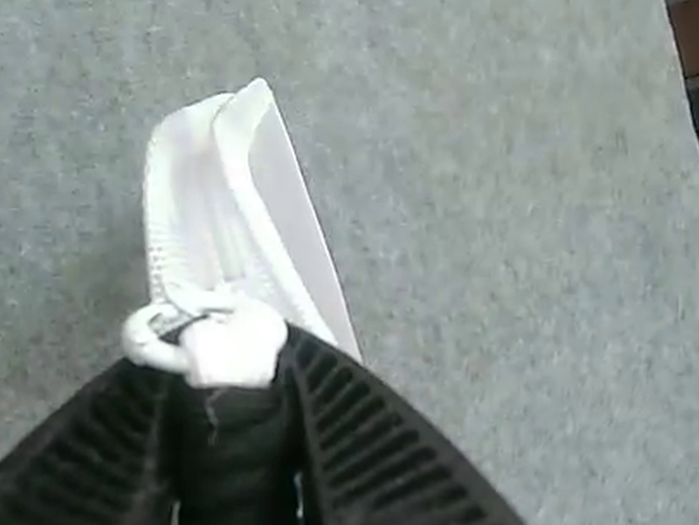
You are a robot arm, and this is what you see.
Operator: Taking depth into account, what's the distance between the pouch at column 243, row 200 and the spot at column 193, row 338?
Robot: 0.03 m
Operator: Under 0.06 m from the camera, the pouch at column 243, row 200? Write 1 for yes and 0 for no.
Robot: 0
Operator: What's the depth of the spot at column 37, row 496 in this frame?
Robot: 0.09 m
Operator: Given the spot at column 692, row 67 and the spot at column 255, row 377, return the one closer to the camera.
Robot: the spot at column 255, row 377
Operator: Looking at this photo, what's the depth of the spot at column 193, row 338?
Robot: 0.12 m
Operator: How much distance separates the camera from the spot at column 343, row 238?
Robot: 0.37 m
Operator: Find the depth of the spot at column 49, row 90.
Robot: 0.30 m
